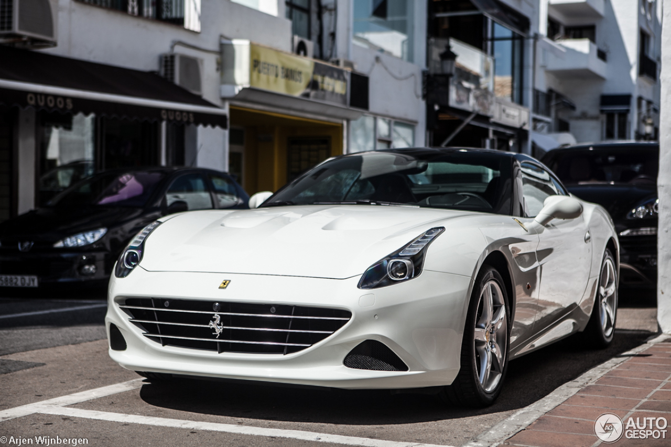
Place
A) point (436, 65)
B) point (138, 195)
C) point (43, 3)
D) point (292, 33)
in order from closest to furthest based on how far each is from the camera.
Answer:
point (138, 195) < point (43, 3) < point (292, 33) < point (436, 65)

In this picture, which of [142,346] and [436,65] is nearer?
[142,346]

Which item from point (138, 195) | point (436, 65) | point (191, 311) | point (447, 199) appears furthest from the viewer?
point (436, 65)

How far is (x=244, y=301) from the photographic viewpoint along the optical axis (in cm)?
383

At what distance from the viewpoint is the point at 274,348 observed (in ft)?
12.6

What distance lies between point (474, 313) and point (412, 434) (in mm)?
663

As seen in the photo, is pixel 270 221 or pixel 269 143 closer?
pixel 270 221

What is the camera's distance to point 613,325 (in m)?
6.29

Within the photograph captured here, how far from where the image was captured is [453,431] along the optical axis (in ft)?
12.3

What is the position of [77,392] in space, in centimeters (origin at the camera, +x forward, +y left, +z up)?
(449, 130, -85)

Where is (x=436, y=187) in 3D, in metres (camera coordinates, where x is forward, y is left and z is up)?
(5.13, -0.58, 0.20)

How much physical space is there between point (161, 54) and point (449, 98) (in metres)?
10.6

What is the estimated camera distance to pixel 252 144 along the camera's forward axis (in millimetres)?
21156

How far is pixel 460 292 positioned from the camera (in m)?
3.93

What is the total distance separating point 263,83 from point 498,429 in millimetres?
13556

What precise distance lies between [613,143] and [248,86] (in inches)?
312

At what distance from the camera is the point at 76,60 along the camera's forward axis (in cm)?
1310

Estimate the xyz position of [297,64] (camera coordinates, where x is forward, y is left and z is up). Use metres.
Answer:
(17.69, 0.75, 3.16)

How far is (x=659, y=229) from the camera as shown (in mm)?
6602

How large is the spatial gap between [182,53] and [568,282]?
1123cm

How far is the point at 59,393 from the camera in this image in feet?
14.6

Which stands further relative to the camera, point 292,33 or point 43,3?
point 292,33

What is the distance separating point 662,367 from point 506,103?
80.8ft
